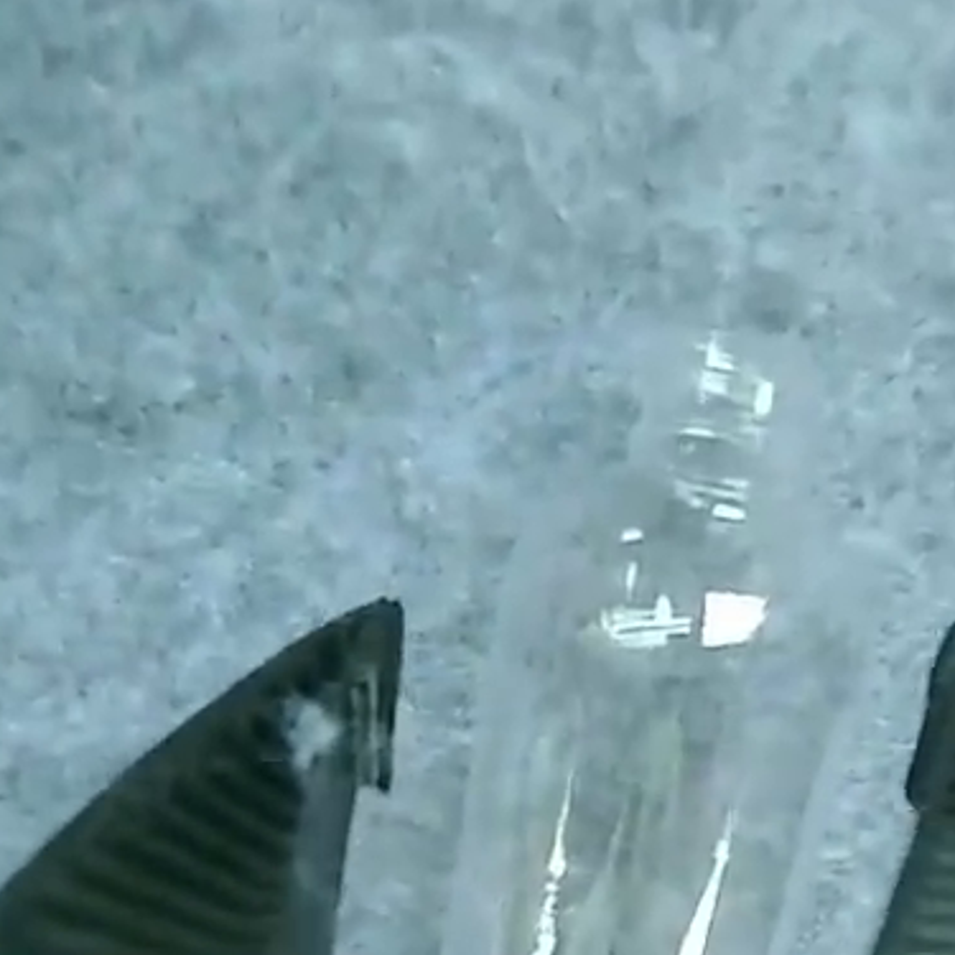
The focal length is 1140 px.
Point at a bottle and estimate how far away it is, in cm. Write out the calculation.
Location: (671, 678)
Opposite edges: (488, 666), (843, 721)
Size in the image = sqrt((843 - 488)**2 + (721 - 666)**2) = 359 px
Real size ~ 4.9 cm
Depth = focal length * real size / size in the image = 1140 * 4.9 / 359 = 15.6 cm
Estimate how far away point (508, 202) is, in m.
0.133
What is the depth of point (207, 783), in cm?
9.4
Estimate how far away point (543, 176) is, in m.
0.132
